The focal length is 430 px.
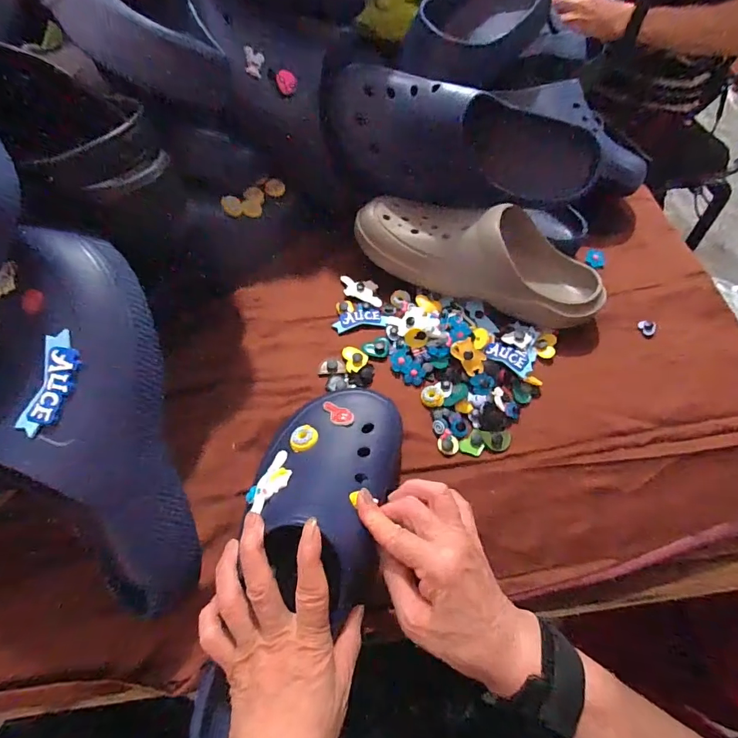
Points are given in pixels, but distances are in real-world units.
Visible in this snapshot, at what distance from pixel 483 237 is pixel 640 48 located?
651 mm

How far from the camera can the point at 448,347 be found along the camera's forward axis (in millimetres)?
470

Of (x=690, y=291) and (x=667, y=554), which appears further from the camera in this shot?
(x=690, y=291)

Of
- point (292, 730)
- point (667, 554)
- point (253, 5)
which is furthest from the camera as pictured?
point (253, 5)

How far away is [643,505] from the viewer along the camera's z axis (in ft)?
1.351

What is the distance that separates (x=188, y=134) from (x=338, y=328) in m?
0.239

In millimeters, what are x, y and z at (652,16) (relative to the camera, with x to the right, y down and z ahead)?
(483, -601, 734)

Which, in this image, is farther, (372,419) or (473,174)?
(473,174)

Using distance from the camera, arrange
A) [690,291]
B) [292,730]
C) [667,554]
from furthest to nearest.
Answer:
[690,291] → [667,554] → [292,730]

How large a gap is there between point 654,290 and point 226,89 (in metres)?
0.544

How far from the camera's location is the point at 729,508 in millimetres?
402

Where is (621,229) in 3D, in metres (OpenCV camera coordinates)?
(0.353, -0.195, 0.601)

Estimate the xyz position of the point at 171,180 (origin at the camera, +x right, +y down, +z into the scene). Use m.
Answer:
(-0.193, -0.184, 0.421)

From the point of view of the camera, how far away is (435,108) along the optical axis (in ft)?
1.451

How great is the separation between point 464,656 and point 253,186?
0.478 meters

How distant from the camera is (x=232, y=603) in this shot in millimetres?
295

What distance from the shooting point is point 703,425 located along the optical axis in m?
0.447

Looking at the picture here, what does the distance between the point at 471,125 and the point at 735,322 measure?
0.395m

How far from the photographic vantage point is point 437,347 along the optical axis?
18.61 inches

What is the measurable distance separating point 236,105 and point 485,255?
0.966 ft

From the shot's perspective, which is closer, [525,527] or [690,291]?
[525,527]

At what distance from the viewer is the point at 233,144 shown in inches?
17.64

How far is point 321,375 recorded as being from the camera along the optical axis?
46.4 centimetres
